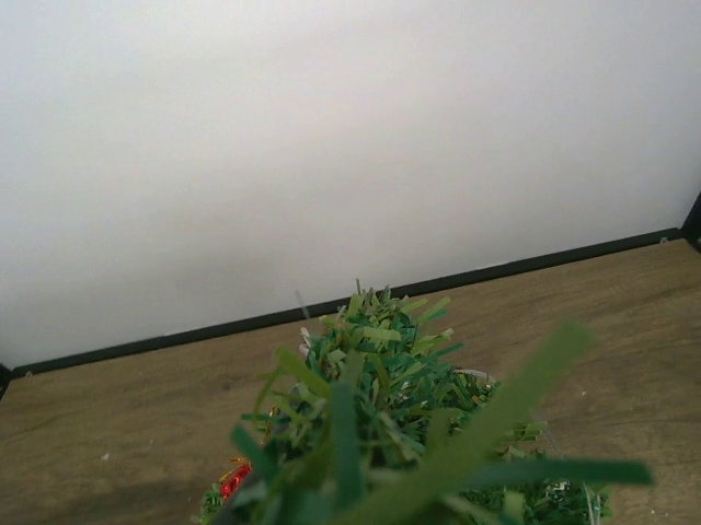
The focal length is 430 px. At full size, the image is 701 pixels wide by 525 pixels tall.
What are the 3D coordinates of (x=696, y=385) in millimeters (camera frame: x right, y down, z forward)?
(416, 148, 506)

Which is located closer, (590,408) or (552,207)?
(590,408)

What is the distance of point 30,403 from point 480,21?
32.43 inches

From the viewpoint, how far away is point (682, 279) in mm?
610

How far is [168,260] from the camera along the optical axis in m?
0.62

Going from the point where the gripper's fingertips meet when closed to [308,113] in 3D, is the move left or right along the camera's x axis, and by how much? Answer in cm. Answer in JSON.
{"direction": "left", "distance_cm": 4.7}

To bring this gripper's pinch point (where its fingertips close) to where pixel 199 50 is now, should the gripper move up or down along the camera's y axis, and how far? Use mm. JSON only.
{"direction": "up", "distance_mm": 247}

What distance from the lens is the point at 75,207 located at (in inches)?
21.09

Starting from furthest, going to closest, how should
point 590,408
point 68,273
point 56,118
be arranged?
point 68,273
point 590,408
point 56,118

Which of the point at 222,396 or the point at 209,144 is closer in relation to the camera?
the point at 209,144

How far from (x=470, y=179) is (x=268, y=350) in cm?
38.7

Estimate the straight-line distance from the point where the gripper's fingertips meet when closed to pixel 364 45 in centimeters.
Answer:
43.5

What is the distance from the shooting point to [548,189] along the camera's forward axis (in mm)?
615

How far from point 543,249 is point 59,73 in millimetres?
697

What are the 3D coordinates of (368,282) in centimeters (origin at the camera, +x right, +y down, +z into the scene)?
(3.3, 3.3, 70.7)

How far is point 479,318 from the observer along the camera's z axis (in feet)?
2.06

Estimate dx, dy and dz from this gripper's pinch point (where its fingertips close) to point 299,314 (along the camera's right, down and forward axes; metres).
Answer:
(-0.083, 0.053, 0.620)

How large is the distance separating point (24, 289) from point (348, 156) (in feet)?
1.69

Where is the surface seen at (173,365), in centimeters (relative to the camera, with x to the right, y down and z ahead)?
(-27.4, 16.2, 66.6)

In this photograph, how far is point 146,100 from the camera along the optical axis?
1.488 feet

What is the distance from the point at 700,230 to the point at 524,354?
39.1 centimetres

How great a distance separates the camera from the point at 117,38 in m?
0.41

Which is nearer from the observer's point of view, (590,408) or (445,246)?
(590,408)

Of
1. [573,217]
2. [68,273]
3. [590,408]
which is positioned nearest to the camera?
[590,408]

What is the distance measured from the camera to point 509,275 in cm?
69.5

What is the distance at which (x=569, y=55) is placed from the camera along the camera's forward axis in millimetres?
478

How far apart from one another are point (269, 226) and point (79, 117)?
25.4 centimetres
